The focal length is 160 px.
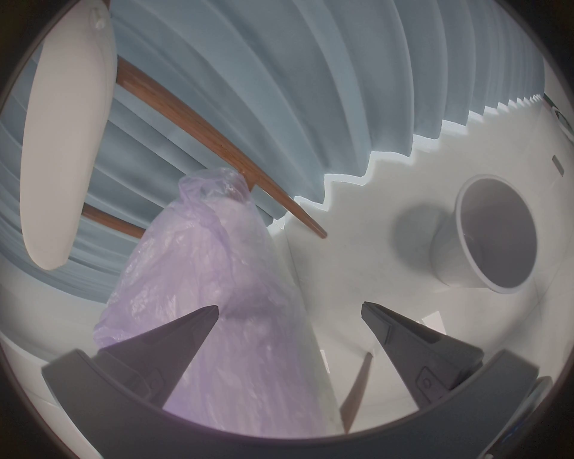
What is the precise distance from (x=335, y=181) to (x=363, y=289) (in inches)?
16.86

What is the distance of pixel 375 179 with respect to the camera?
52.4 centimetres

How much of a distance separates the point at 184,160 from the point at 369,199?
1.932ft

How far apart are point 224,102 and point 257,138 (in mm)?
118

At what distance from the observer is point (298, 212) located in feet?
1.209

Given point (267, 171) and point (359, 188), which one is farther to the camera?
point (359, 188)

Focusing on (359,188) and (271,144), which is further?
(359,188)

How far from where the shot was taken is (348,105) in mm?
305

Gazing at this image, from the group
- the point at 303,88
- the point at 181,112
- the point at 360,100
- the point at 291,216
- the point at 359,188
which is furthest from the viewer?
the point at 291,216

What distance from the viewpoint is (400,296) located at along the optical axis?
1.183 ft

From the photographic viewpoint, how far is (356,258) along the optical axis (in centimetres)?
46.6

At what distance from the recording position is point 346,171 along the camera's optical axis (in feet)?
1.762

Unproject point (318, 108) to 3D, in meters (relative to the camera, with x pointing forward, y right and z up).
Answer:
(0.343, 0.084, 0.327)

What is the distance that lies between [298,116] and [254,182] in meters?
0.298

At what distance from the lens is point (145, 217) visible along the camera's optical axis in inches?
17.01

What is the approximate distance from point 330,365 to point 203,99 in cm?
77.6

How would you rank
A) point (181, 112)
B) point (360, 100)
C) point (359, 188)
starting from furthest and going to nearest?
1. point (359, 188)
2. point (360, 100)
3. point (181, 112)

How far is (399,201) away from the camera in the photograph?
45.2cm

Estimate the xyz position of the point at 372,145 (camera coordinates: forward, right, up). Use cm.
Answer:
(50.8, 33.1, 33.1)

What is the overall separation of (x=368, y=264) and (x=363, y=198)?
237 millimetres

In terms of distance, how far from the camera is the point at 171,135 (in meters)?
0.260

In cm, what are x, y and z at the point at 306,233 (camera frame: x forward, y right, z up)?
(59.2, 7.6, -1.2)

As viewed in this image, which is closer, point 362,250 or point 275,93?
point 275,93
